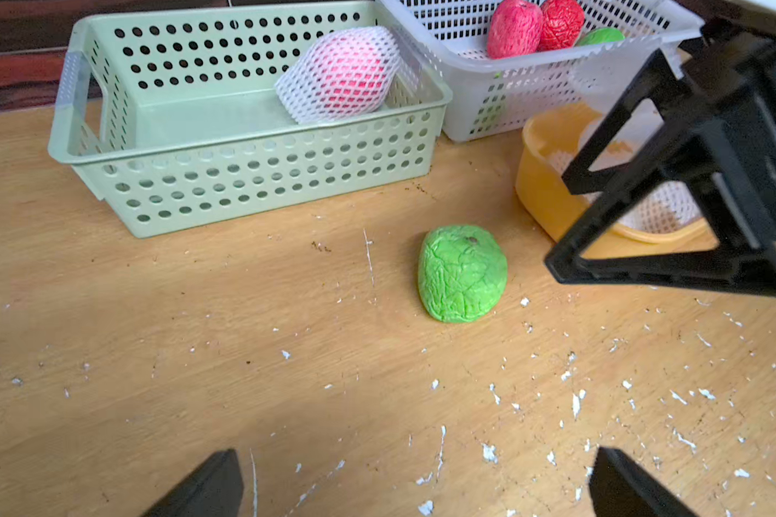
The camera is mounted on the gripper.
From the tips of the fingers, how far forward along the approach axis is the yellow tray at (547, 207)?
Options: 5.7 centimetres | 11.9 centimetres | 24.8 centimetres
24.8 centimetres
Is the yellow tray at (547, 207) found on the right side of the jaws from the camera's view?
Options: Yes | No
Yes
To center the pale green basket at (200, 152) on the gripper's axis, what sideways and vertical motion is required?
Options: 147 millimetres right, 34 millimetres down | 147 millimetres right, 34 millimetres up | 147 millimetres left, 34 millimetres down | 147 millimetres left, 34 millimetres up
147 millimetres left, 34 millimetres up
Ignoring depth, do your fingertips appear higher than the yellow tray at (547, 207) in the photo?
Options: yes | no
no
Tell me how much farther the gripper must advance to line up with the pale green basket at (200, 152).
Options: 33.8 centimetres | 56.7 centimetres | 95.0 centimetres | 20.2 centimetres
20.2 centimetres
